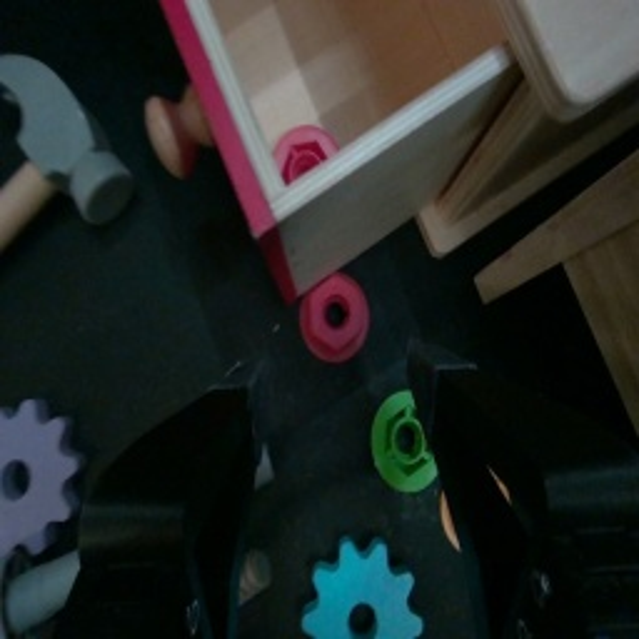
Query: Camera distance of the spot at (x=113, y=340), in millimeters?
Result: 199 mm.
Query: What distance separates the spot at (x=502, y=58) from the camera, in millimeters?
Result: 110 mm.
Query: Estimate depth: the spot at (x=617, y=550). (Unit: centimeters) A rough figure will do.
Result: 7 cm.
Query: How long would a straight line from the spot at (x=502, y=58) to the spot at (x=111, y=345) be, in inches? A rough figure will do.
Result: 8 in.
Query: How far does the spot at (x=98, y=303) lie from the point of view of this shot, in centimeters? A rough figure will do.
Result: 20 cm.
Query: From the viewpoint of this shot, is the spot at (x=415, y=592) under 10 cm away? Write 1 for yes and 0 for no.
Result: 0
